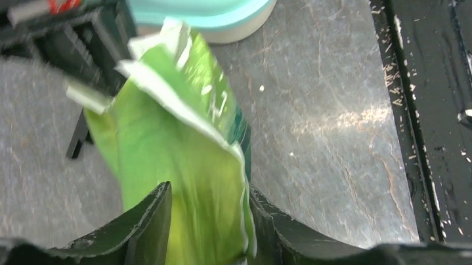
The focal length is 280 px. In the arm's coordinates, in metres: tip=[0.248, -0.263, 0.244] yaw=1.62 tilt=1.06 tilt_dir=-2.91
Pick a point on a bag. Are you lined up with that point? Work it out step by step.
Bag: pixel (169, 130)
Going straight down, the gripper lands at: (213, 189)
Offset right in the image ~ -0.027 m
Offset up in the image ~ 0.036 m
Image right, in the arm's axes = (cos(yaw), sin(yaw)) = (cos(1.62), sin(1.62)) = (-0.049, 0.999)
Image up, in the arm's axes = (-sin(yaw), cos(yaw)) = (-0.999, -0.049)
Move = offset right * image right + offset up * image up = -0.027 * (-0.049, 0.999) + 0.036 * (-0.999, -0.049) = (-0.035, -0.029) m
New position = tip + move = (0.248, -0.263) + (-0.035, -0.029) = (0.213, -0.292) m
Length of the move = sqrt((-0.035)**2 + (-0.029)**2) = 0.045 m
Lined up (within 0.02 m)? 0.045 >= 0.02, so no
